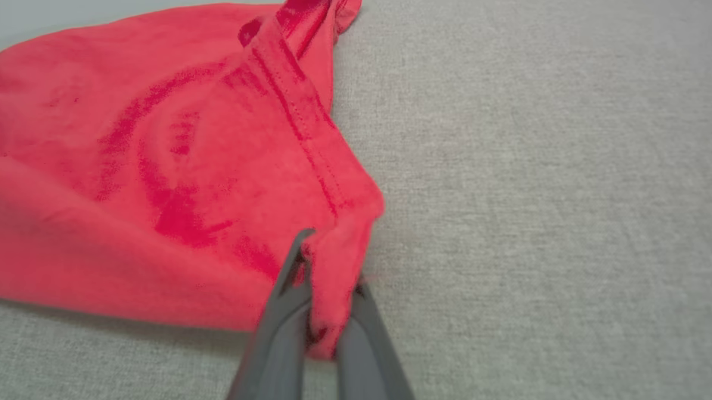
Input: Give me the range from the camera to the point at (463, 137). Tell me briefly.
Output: 18.0 centimetres.
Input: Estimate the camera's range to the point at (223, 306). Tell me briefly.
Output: It's roughly 11.6 centimetres from the lens.
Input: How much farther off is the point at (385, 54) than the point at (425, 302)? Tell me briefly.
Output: Approximately 11.3 centimetres.
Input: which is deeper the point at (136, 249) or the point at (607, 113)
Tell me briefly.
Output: The point at (607, 113) is farther.
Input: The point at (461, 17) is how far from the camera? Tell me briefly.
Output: I'd say 27.4 centimetres.
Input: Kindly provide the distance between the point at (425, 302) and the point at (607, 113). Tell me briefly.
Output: Just about 13.6 centimetres.
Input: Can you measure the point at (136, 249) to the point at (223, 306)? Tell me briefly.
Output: Around 4.0 centimetres.
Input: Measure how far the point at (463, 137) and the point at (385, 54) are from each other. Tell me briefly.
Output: Somewhere around 9.2 centimetres.
